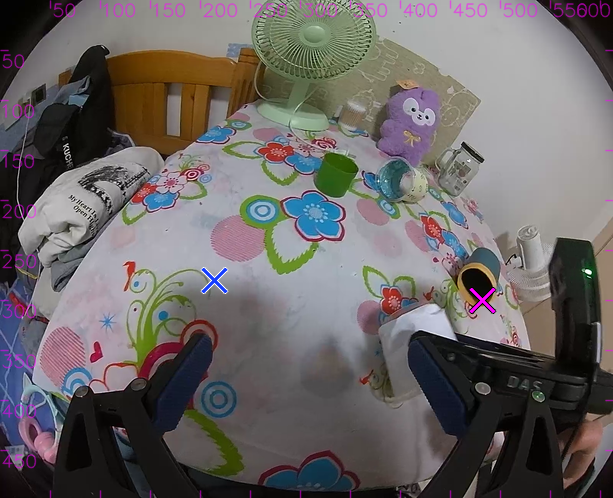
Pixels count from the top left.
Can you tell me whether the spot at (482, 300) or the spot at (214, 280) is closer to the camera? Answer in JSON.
{"estimate": "spot at (214, 280)"}

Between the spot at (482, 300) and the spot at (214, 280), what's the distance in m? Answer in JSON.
{"estimate_m": 0.361}

